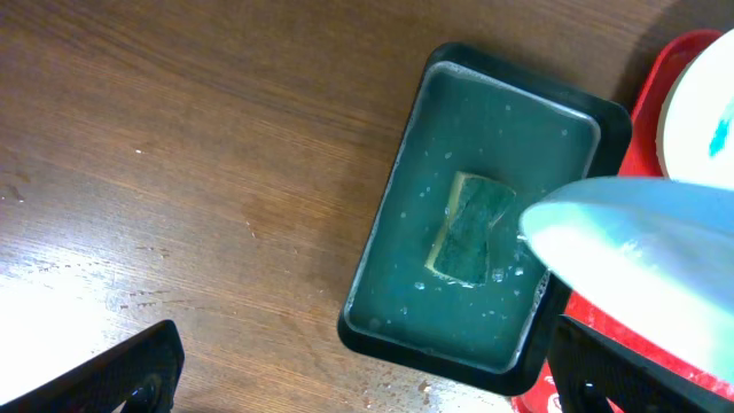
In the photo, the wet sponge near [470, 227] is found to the right of the gripper.
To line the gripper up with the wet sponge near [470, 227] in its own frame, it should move 9.2 centimetres right and 9.1 centimetres down.
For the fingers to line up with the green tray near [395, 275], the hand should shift 2.5 centimetres right.
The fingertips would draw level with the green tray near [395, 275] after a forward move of 21.2 centimetres.
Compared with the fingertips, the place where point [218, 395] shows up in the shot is lower.
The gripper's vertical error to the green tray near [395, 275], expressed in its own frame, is 13.7 centimetres down.
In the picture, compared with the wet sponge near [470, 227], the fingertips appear lower.
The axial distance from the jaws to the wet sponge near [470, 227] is 22.0 centimetres.
